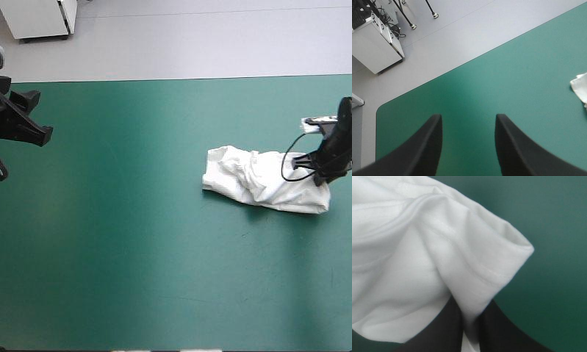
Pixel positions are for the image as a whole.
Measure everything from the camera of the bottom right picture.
Q: Please verify whether the lens is less than 8 cm from pixel [383, 288]. Reply YES or NO.
A: NO.
Q: Compute the norm of the vector from pixel [544, 286] to pixel [402, 214]. Tell me briefly.
A: My estimate is 13.1 cm.
Q: Does pixel [553, 250] appear deeper in the image than pixel [391, 272]? Reply YES or NO.
A: YES.
Q: Pixel [405, 334] and pixel [544, 286]: which one is nearer to the camera? Tell me briefly.
A: Going with pixel [405, 334].
Q: Report the depth value at pixel [469, 197]. Tell me briefly.
A: 14.1 cm from the camera.
Q: What depth would a depth sensor at the camera report for pixel [402, 214]? Tell me briefly.
A: About 11.7 cm.
